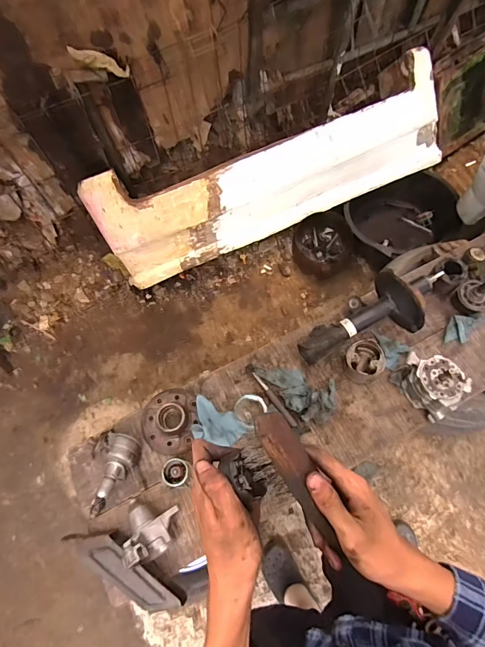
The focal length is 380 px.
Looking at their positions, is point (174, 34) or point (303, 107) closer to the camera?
point (174, 34)

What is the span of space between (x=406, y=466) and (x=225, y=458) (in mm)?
1185

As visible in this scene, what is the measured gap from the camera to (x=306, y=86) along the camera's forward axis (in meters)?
1.569

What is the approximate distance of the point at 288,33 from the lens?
1349 mm

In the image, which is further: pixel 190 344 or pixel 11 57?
pixel 190 344

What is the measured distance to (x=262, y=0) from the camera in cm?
114.9

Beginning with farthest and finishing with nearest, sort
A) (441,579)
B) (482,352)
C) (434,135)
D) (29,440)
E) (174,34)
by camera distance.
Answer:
1. (434,135)
2. (29,440)
3. (174,34)
4. (482,352)
5. (441,579)

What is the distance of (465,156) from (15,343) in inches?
83.04

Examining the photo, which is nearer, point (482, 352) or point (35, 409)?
point (482, 352)

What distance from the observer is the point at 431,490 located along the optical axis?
50.29 inches

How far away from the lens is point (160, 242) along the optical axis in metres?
1.369

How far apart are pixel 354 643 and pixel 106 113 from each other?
1373 mm

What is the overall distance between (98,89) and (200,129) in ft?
1.397

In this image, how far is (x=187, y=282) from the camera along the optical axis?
1573 millimetres

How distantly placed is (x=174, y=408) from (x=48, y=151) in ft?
3.123

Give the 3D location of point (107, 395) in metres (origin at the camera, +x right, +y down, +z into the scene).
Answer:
(-0.496, 0.263, 1.399)

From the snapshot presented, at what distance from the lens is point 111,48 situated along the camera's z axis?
40.81 inches

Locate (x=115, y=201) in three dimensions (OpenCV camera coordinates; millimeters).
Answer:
(-416, -397, 1245)

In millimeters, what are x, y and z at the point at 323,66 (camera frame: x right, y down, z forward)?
(322, -1025, 1520)

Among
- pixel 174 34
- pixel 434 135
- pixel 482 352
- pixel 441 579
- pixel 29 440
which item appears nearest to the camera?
pixel 441 579

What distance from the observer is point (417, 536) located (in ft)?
3.937

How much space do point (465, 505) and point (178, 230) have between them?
1.343m

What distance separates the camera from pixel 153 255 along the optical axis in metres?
1.393
